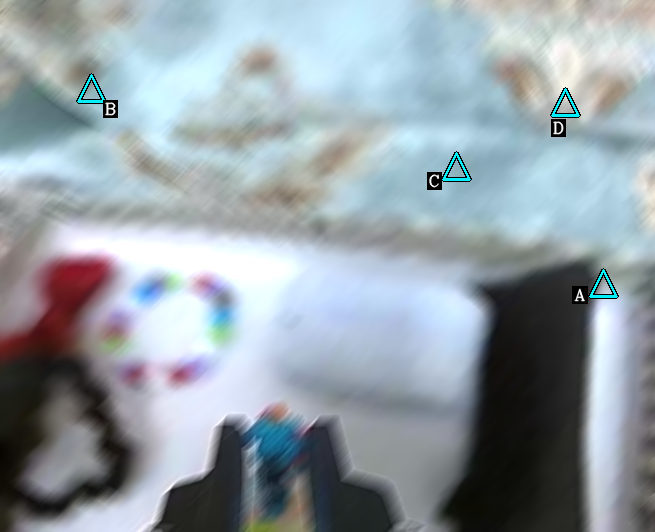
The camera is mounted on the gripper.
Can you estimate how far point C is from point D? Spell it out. seven centimetres
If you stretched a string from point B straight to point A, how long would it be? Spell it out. thirty-four centimetres
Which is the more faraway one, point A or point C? point C
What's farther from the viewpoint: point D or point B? point B
